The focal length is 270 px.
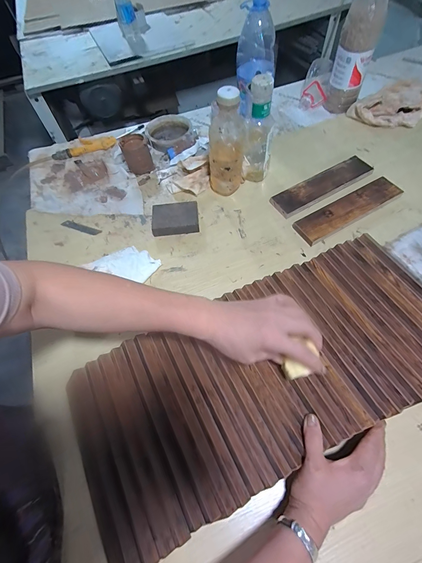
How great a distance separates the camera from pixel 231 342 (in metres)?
0.314

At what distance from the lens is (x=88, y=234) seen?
1.959 feet

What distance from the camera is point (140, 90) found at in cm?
117.3

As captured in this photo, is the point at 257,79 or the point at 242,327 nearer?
the point at 242,327

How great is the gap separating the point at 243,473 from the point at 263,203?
0.507 meters

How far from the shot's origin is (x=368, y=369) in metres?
0.378

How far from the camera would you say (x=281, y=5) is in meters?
1.452

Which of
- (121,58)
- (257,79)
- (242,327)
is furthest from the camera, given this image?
(121,58)

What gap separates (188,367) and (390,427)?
0.304 m

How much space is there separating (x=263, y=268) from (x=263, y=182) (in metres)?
0.247

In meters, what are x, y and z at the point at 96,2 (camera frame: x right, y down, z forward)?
(-0.570, -1.390, 1.345)

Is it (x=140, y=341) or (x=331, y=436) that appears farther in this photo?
(x=140, y=341)

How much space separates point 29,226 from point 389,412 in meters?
0.769

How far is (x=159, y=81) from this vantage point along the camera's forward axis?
1171 millimetres

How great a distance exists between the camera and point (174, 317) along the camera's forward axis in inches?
12.41

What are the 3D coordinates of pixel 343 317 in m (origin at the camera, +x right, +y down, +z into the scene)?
(0.202, 0.055, 0.413)

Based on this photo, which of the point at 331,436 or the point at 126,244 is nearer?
the point at 331,436

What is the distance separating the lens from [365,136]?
715 mm

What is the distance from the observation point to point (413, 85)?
0.840m

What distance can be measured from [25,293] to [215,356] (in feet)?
0.814

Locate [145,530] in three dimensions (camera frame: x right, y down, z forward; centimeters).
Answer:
(-7.4, 28.3, 30.6)

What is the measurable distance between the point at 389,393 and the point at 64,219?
0.703m

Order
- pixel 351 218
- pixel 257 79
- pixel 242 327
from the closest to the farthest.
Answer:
pixel 242 327 < pixel 257 79 < pixel 351 218
